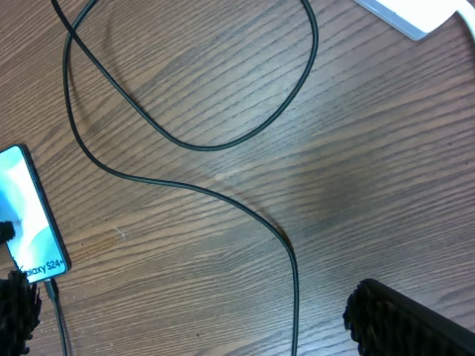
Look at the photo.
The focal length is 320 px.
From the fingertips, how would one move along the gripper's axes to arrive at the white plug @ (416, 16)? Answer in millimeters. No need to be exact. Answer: 153 to the right, then 81 up, then 184 forward
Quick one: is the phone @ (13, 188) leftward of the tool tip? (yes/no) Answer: yes
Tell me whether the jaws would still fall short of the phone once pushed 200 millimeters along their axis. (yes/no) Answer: yes
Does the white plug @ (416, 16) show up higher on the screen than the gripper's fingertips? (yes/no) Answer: yes
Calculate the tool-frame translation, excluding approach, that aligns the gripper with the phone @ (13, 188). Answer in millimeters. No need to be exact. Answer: 221 to the left, then 96 down
